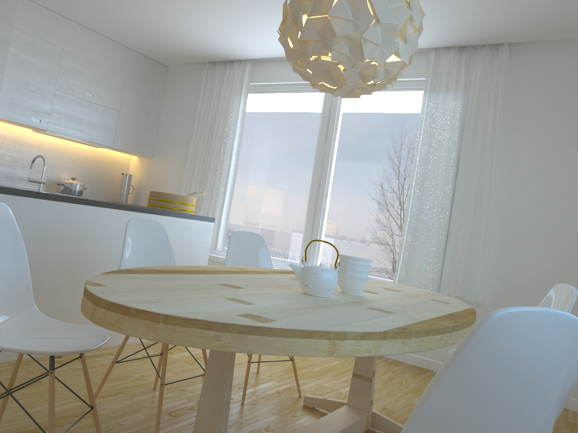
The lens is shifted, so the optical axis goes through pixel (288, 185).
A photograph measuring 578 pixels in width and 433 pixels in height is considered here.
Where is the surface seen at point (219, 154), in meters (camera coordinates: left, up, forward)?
(0.76, 0.34, 5.48)

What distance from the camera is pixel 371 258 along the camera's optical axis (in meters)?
4.56

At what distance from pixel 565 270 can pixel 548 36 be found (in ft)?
5.80

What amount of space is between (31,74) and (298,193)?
9.22 ft

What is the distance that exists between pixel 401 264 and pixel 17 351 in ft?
10.6

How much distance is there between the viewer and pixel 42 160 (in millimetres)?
5339

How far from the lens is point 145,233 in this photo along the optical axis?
2.61 metres

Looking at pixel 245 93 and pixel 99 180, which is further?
pixel 99 180

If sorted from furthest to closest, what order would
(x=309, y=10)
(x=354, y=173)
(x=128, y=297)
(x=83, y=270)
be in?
(x=354, y=173) → (x=83, y=270) → (x=309, y=10) → (x=128, y=297)

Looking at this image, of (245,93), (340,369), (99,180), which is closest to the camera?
(340,369)

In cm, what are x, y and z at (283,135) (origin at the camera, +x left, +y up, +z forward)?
(6, 52, 528)

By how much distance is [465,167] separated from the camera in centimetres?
409

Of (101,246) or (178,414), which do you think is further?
(101,246)

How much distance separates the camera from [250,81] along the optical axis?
5500mm

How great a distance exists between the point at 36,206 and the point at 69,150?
300 centimetres

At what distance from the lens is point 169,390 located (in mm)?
2689

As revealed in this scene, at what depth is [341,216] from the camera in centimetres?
478

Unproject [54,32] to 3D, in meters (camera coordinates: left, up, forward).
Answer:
(2.31, 1.50, 4.93)

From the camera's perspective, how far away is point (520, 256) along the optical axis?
384 cm

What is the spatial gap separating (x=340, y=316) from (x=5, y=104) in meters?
4.30

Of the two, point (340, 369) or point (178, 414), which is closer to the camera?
point (178, 414)

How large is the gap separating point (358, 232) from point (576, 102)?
207 cm

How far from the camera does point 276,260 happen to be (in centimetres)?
507
